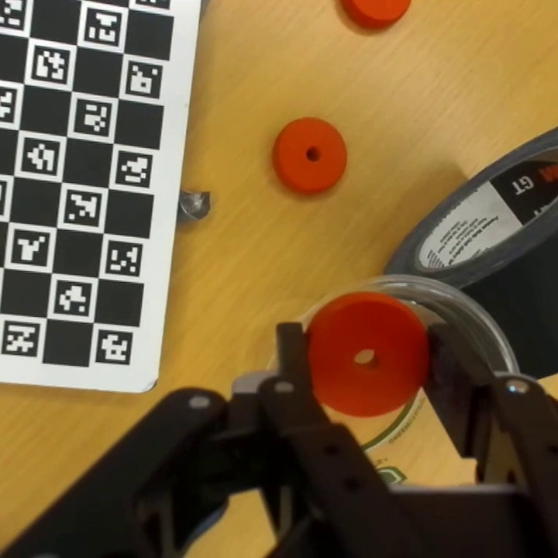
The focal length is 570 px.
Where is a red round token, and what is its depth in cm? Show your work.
Location: (366, 334)
Edge pixels: (366, 292), (370, 416)
Size in the image = √((370 − 366)² + (416 − 292)²) = 124 px
Physical size ≈ 3.7 cm
Depth = focal length × physical size / size in the image = 570 × 3.7 / 124 = 17.0 cm
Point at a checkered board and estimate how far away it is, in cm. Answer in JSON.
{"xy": [18, 94], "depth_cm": 24.5}
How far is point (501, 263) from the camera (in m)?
0.199
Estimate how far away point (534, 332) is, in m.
0.202
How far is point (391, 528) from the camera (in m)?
0.076
